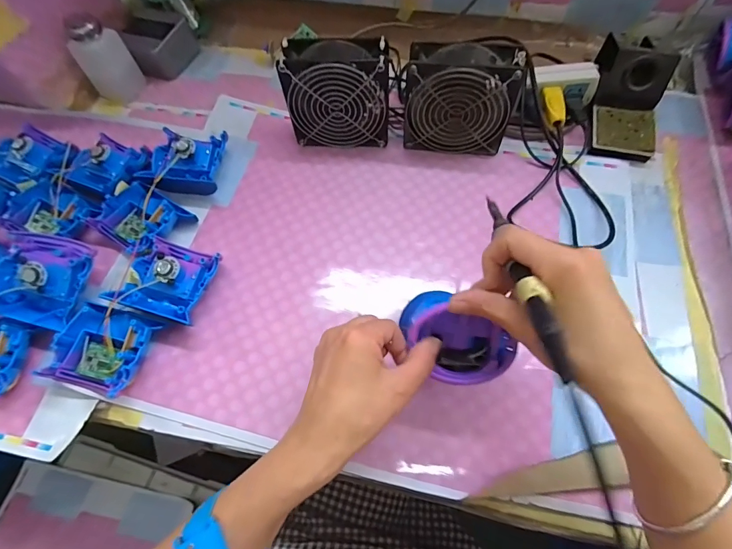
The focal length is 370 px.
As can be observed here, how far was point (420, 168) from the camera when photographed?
46.9 cm

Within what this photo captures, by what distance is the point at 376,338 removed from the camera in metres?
0.268

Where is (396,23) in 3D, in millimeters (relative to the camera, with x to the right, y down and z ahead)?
(47, -385, 573)

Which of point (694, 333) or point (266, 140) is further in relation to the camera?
point (266, 140)

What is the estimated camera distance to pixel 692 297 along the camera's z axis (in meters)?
0.376

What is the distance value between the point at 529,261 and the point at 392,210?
0.774 ft

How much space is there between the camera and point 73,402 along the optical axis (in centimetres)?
35.6

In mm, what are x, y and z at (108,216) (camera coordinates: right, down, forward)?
(-291, -65, 422)

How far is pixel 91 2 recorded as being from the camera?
509 millimetres

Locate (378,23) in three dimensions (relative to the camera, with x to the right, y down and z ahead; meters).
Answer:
(0.019, -0.393, 0.583)

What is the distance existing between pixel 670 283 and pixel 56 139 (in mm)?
755

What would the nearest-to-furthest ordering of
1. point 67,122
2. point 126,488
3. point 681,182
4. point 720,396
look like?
point 720,396, point 681,182, point 67,122, point 126,488

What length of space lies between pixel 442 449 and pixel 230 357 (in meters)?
0.220

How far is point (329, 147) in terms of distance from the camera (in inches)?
19.31

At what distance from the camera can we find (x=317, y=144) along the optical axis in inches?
19.37

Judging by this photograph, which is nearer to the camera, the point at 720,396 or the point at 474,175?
the point at 720,396

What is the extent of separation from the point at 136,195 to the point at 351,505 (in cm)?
44.6

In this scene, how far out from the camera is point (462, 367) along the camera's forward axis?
309mm

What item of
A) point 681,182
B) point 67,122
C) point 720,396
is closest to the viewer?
point 720,396

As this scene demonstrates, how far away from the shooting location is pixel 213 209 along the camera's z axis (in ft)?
1.501

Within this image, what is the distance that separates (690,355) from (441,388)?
0.773 feet

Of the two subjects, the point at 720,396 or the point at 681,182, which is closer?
the point at 720,396

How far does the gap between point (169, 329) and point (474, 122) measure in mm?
404
